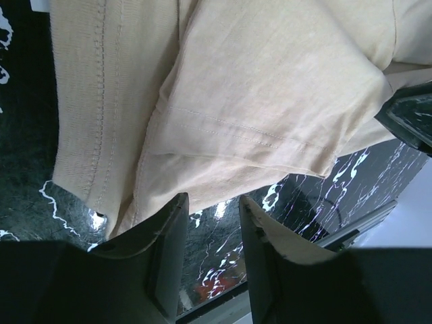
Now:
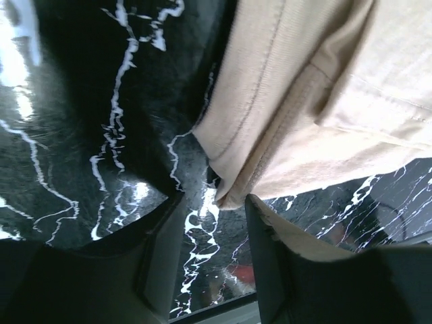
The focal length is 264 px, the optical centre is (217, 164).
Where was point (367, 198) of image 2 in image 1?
[278, 203]
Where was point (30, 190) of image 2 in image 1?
out of view
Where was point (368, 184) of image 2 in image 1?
[274, 191]
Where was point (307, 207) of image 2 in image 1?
[217, 221]
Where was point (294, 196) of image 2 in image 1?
[199, 214]
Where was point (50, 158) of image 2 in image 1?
out of view
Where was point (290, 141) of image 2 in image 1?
[161, 172]
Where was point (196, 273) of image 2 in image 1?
hidden
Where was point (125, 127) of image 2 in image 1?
out of view
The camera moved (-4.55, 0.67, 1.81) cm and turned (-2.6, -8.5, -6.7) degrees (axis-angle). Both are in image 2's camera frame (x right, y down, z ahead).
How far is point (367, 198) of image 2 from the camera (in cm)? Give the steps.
In image 1: (278, 203)
Lens distortion: small
Without the rotation = (278, 203) rotated by (2.6, 8.5, 6.7) degrees = (316, 202)
Shift in x = 316 - 367 = -51 px
Pixels from centre = 316 - 217 = 99 px
Depth = (focal length * move right - pixels from centre * move ahead) / shift = (264 * (-4.55) - 99 * 1.81) / (-51) = (-1201.2 - 179.19) / (-51) = -1380.39 / (-51) = 27.1 cm
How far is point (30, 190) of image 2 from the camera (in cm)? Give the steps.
In image 1: out of view, so can't triangulate
Estimated depth ~ 11.1 cm
